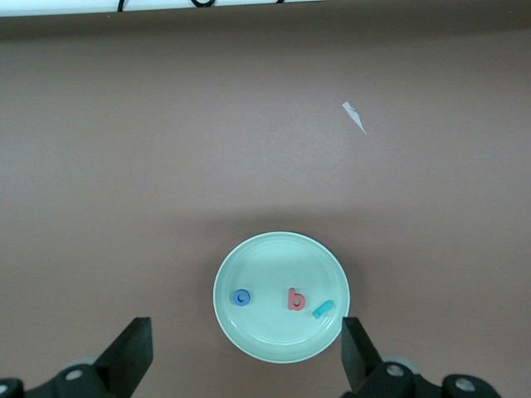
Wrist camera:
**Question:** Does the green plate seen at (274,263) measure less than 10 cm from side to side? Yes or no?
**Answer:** no

